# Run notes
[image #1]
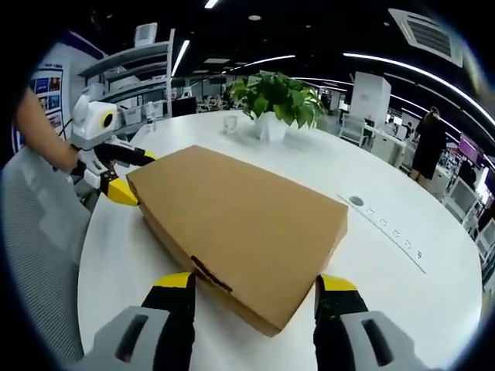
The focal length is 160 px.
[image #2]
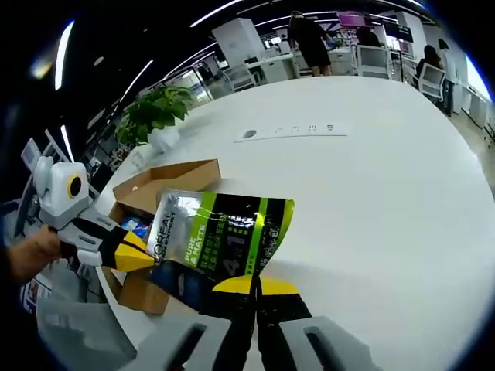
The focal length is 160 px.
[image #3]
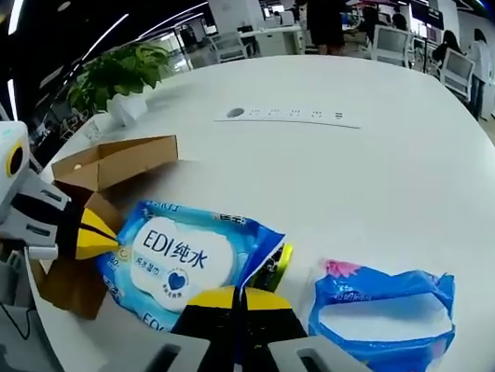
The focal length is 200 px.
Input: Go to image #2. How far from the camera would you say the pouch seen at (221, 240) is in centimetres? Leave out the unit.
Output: 13.5
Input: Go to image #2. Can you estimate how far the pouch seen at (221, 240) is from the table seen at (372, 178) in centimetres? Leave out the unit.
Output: 24.2
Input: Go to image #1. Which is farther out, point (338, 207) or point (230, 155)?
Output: point (230, 155)
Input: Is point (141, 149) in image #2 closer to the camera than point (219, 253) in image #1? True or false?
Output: False.
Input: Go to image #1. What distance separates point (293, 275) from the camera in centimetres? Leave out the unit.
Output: 9.8
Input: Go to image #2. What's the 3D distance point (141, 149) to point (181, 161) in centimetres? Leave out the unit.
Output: 93.0
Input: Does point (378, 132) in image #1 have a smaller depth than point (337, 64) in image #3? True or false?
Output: False.
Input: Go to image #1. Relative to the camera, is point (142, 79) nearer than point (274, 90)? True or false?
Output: False.
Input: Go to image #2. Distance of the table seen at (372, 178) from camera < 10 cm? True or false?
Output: False.
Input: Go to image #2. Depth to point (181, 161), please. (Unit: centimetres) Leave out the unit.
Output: 50.3
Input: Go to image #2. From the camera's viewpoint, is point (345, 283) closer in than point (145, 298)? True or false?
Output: True.
